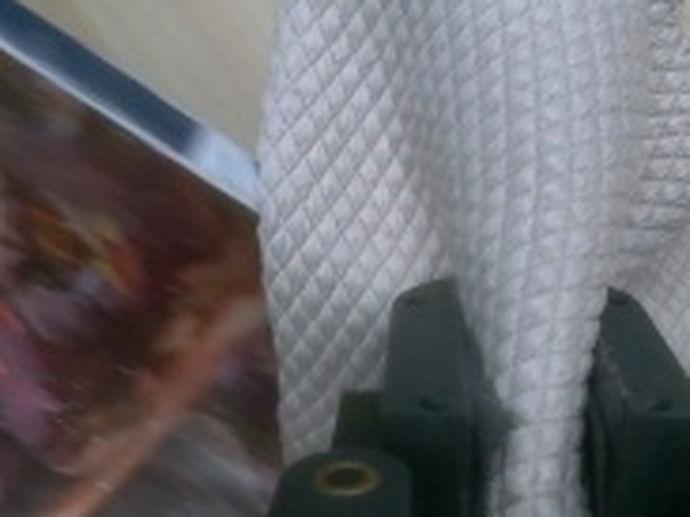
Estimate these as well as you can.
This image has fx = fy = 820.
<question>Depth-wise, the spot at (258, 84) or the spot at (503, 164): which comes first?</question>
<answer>the spot at (503, 164)</answer>
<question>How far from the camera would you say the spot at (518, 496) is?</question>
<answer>7.6 cm</answer>
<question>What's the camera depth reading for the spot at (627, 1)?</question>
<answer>9.1 cm</answer>
